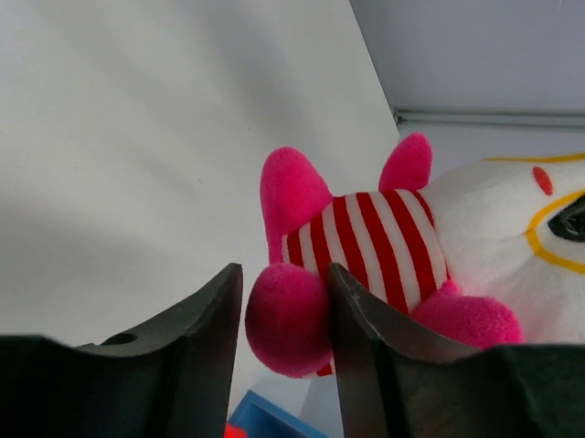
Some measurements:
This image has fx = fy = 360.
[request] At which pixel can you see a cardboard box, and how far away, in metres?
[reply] The camera can't see the cardboard box from here.
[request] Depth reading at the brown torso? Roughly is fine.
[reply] This photo doesn't show any brown torso.
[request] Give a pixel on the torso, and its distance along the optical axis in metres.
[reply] <366, 243>, 0.15 m
